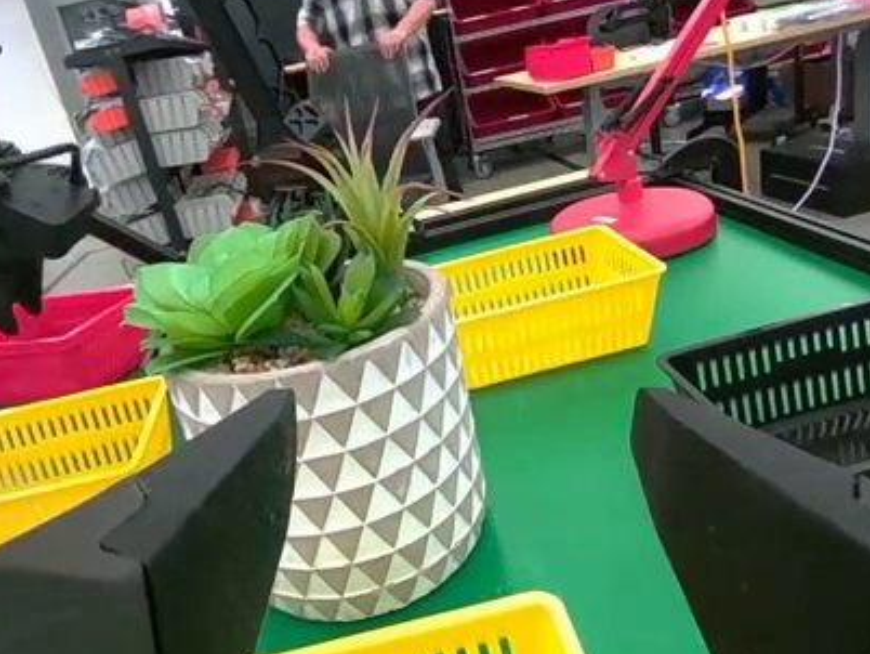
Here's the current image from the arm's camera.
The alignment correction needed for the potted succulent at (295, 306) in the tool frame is 0.05m left and 0.05m down.
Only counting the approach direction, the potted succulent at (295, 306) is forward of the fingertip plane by 0.17m.
